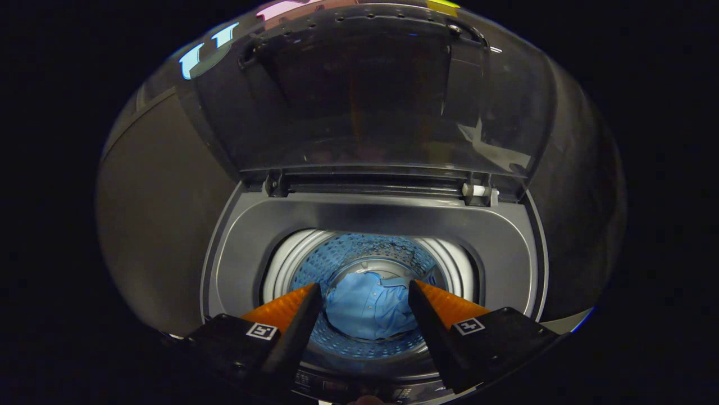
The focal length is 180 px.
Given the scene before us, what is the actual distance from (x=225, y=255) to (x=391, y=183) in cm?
23.4

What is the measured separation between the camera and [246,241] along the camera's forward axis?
0.208 meters

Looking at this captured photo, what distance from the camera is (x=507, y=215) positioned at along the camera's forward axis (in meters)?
0.152

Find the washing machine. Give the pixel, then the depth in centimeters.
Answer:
[505,247], 15.1 centimeters

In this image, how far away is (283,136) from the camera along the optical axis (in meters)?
0.172

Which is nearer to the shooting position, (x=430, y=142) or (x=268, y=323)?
(x=268, y=323)

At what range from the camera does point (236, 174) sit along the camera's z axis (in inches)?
8.72

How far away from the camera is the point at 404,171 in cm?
19.0

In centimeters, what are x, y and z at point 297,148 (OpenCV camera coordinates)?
(-7.5, -7.5, 18.4)

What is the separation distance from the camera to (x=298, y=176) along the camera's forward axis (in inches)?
8.66

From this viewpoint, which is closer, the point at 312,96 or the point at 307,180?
the point at 312,96

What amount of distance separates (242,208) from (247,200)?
17 millimetres

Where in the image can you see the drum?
[314,264]

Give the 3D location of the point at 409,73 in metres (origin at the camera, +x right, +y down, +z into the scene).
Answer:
(0.036, -0.122, 0.103)

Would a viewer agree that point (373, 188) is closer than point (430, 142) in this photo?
No

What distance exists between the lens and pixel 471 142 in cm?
14.5

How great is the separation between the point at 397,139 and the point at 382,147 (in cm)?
1.8

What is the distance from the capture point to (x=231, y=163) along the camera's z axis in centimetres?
20.8
